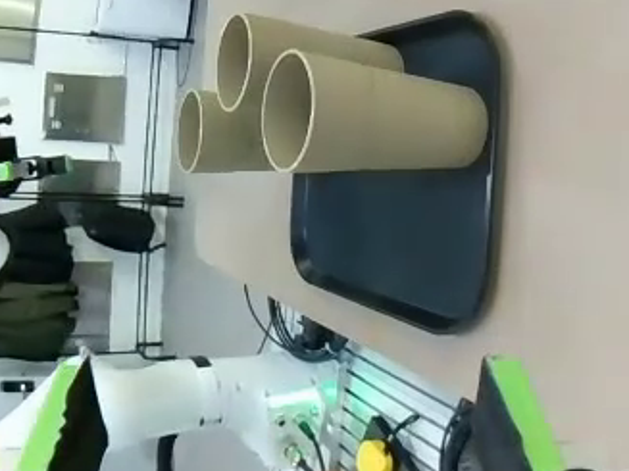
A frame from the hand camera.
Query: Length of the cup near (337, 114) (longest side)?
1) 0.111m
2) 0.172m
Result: 2
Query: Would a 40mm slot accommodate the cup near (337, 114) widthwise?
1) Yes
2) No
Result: 2
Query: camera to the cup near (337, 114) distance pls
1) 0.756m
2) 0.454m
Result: 2
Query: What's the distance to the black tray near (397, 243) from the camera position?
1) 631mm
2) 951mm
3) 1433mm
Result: 1
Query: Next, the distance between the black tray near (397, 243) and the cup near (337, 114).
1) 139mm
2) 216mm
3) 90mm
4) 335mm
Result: 2
